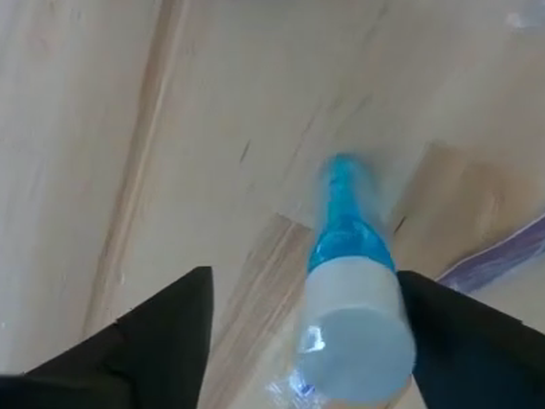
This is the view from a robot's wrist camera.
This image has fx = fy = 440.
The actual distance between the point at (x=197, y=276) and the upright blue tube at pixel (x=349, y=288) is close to 3.7 centimeters.
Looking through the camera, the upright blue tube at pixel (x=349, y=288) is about 8.3 centimeters away.
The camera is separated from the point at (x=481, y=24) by 17.3 centimeters.
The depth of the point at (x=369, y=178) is 19.2 centimeters.
